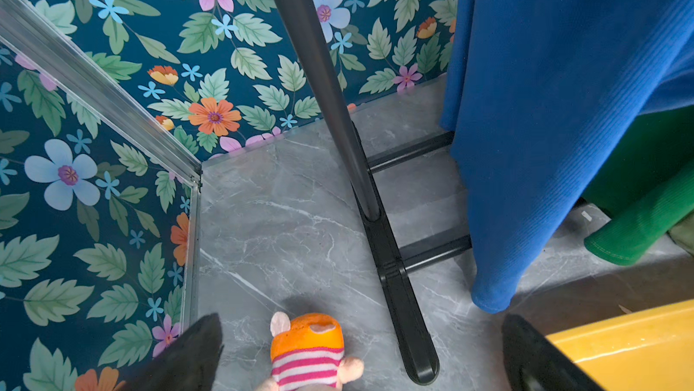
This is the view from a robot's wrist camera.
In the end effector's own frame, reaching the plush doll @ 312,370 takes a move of 56 mm left, 225 mm down and 117 mm forward.
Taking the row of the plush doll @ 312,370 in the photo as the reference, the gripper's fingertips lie above it.
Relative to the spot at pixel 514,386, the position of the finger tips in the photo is higher.
